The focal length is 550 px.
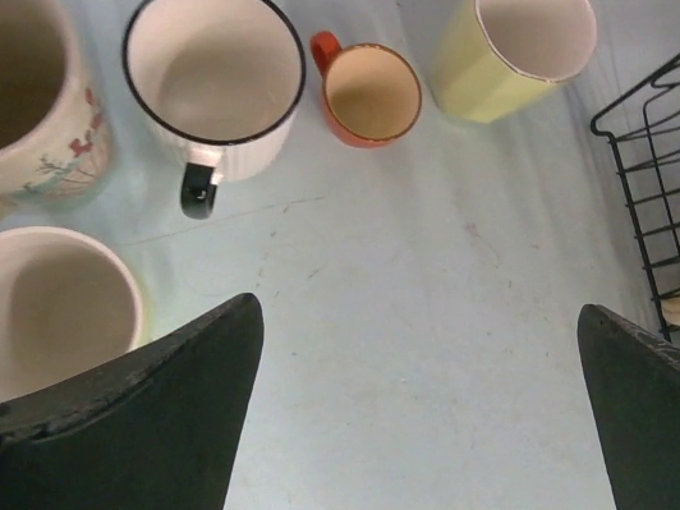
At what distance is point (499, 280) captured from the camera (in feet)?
1.340

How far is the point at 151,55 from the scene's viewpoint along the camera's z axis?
0.315 metres

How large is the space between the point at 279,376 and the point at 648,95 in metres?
0.395

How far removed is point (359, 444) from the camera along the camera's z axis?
376 millimetres

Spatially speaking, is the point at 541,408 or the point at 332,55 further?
the point at 541,408

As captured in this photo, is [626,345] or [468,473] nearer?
[626,345]

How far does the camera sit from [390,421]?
0.382 m

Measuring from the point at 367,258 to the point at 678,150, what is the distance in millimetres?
306

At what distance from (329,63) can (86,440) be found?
0.998 feet

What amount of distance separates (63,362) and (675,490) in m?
0.333

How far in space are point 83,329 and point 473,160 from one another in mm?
285

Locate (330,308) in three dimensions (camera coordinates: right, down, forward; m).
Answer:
(-0.005, 0.037, 0.382)

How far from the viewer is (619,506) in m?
0.112

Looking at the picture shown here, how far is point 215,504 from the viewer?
124mm

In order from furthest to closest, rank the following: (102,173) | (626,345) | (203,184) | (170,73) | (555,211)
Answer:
(555,211) → (170,73) → (102,173) → (203,184) → (626,345)

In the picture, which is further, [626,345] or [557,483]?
[557,483]

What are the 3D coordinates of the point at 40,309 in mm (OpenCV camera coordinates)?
(-168, 31, 340)

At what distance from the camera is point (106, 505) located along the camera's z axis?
8.4 cm

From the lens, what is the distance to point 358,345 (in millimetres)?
383

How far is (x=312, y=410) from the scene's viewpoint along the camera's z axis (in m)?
0.373

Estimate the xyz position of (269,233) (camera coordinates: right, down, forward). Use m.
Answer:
(-0.046, -0.015, 0.381)

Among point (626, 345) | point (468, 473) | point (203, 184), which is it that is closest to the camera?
point (626, 345)

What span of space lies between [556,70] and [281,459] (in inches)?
12.04
